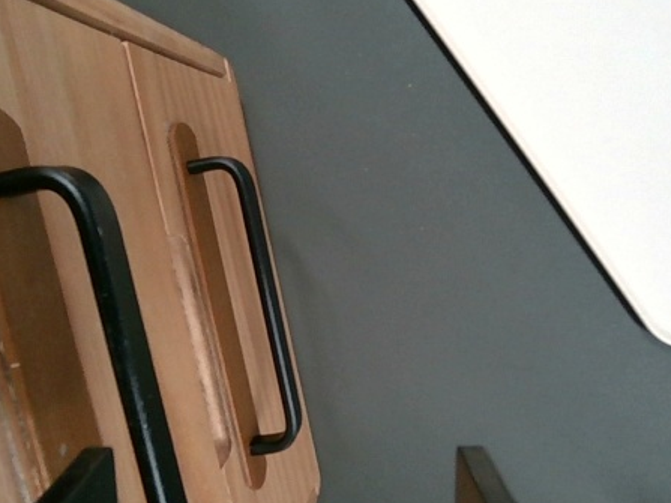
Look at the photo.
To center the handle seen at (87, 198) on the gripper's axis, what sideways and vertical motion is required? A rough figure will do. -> It's 6 cm to the left and 7 cm up.
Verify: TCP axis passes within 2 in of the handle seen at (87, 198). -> nope
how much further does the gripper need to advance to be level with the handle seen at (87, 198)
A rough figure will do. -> The handle seen at (87, 198) is 2 cm ahead.
